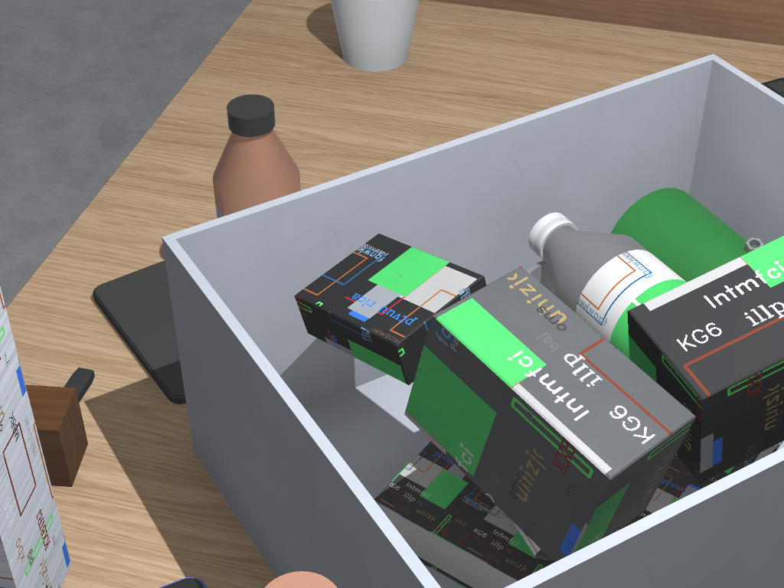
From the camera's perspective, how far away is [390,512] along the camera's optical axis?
74.1 centimetres

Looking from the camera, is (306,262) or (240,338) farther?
(306,262)

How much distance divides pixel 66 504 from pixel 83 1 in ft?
6.662

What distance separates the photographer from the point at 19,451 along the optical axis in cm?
65.8

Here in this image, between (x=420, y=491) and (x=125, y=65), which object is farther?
(x=125, y=65)

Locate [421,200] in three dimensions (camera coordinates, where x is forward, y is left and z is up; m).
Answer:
(0.793, -0.018, 0.057)

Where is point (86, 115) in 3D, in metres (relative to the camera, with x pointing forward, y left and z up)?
(2.294, 0.545, 0.319)

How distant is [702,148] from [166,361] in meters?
0.400

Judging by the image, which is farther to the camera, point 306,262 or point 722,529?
point 306,262

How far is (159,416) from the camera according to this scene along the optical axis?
843mm

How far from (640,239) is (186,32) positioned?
183.4cm

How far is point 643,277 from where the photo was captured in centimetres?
73.9

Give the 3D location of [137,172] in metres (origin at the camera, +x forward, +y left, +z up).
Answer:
(1.061, 0.210, 0.100)

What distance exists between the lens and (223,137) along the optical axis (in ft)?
3.616

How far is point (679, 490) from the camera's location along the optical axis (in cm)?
74.6

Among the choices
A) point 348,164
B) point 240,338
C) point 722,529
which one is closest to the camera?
point 722,529

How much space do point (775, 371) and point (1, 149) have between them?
1843 millimetres

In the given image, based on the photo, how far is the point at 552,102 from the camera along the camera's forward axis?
3.755ft

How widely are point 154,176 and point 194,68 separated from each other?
1.413 metres

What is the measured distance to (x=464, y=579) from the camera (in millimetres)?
732

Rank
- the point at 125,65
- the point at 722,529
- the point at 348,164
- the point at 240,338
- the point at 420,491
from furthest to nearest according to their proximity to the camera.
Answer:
the point at 125,65, the point at 348,164, the point at 420,491, the point at 240,338, the point at 722,529

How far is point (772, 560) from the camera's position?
0.636m

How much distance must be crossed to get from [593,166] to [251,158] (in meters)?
0.228
